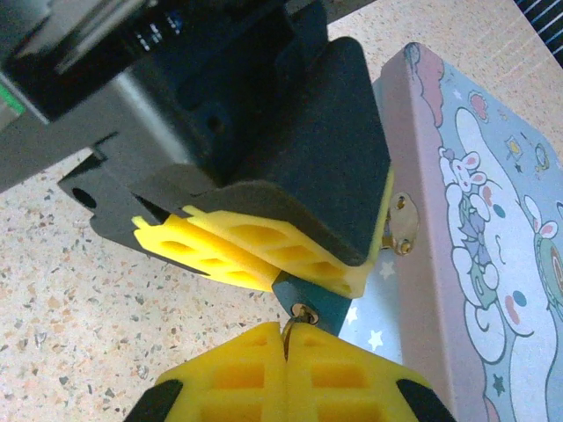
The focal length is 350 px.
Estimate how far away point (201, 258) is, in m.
0.09
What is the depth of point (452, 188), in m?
0.12
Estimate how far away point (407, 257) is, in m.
0.11
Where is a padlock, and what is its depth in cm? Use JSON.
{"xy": [322, 300], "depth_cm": 9.5}
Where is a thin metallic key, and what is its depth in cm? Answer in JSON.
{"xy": [293, 323], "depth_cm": 9.0}
